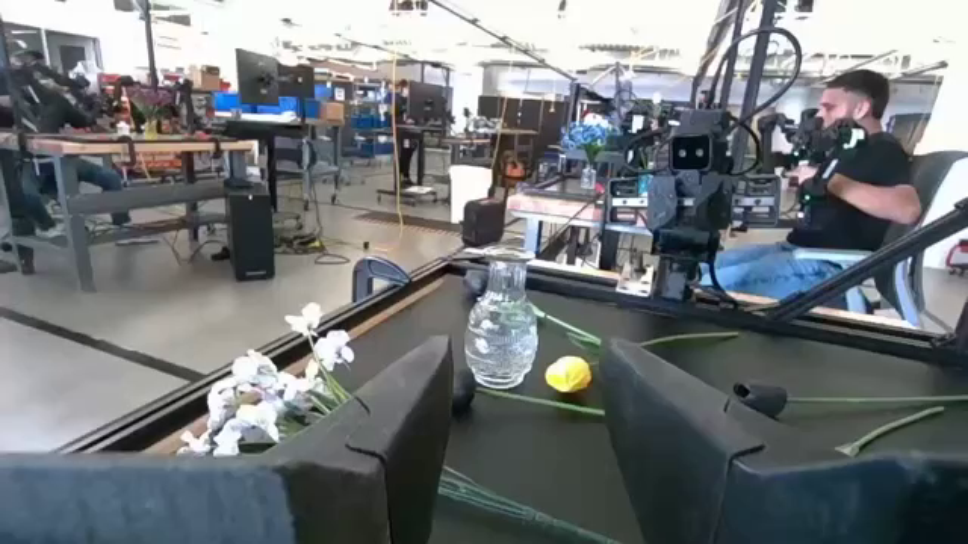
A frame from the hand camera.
Of the dark tulip near <761, 395> and the green stem near <489, 392>, which is nearer to your fingertips? Answer in a sentence.
The green stem, it's closer.

